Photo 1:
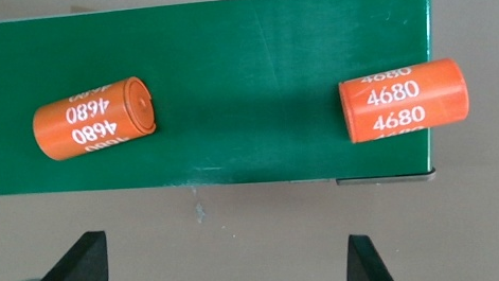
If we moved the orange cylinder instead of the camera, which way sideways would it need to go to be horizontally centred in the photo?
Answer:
right
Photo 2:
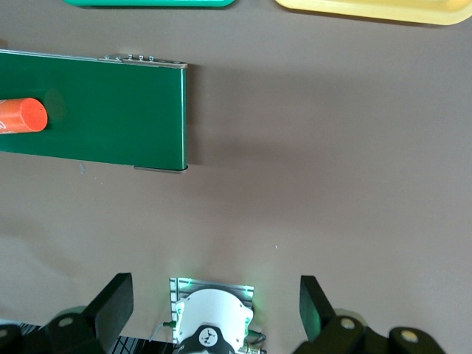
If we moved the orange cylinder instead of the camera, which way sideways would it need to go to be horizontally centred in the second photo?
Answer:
right
